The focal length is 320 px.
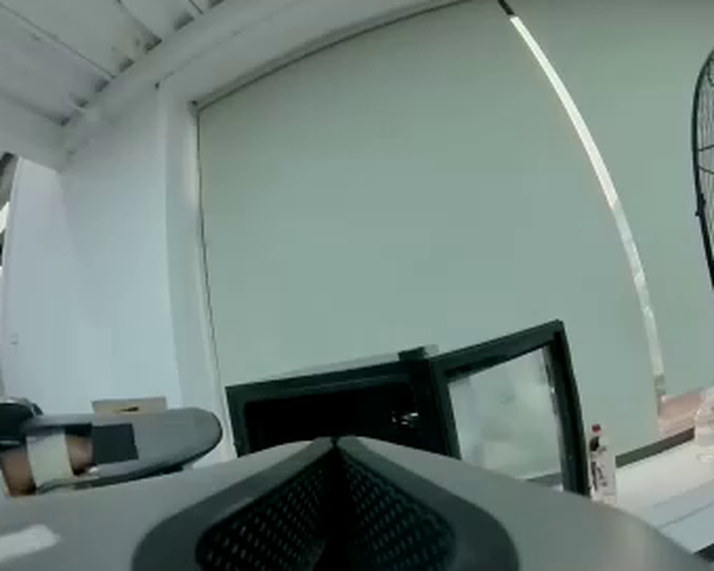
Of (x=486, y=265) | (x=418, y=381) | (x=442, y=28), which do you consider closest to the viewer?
(x=418, y=381)

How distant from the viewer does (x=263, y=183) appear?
4.388 feet

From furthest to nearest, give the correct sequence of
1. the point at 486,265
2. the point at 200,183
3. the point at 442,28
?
1. the point at 200,183
2. the point at 442,28
3. the point at 486,265

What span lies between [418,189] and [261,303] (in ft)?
2.496

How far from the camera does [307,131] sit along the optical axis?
1.309 metres

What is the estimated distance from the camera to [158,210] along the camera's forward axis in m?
1.288

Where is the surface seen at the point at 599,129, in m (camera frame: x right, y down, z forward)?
(0.923, -0.594, 0.973)

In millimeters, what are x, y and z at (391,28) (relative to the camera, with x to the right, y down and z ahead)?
(172, -1225, 1270)

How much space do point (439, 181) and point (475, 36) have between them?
745 millimetres

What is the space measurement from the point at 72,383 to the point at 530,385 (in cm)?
210.3

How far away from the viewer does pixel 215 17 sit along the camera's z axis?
48.83 inches

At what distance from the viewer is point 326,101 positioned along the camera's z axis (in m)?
1.302

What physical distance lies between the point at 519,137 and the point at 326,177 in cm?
76.4

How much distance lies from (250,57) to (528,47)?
4.357ft

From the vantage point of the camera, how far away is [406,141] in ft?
3.842

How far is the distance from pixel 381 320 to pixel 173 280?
0.879m

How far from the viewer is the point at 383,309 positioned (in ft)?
3.654

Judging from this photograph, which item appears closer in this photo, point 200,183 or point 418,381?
point 418,381

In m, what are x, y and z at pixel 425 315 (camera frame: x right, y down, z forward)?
(0.234, 0.104, 1.071)

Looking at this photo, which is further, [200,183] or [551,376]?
[200,183]

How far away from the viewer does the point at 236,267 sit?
131.9 centimetres

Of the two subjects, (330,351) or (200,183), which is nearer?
(330,351)

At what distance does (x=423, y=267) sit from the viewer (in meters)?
1.096
